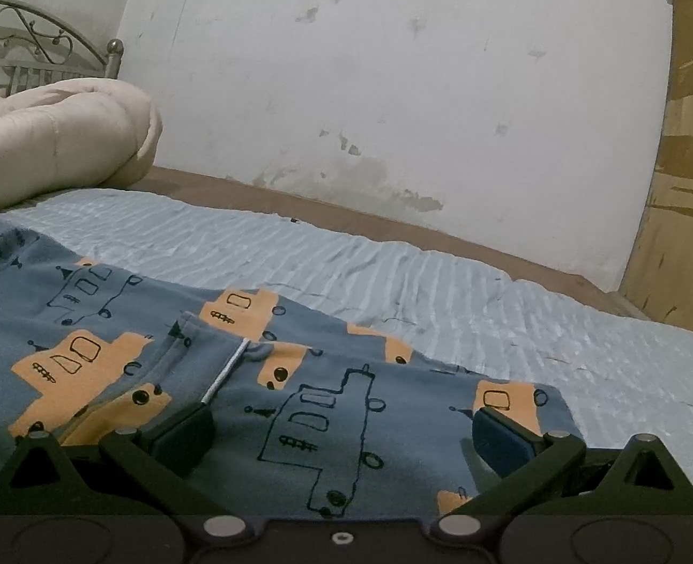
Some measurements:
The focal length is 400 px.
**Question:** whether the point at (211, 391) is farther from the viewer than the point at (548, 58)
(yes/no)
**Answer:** no

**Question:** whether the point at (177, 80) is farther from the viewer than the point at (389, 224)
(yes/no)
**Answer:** yes

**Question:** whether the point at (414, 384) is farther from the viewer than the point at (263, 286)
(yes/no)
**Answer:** no

